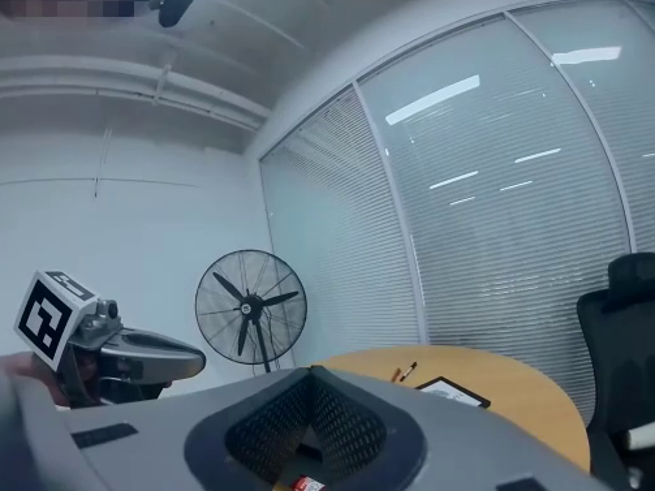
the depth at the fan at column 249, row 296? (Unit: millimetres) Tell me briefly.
The distance between the lens and the fan at column 249, row 296 is 1252 mm.
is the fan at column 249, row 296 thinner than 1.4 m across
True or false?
true
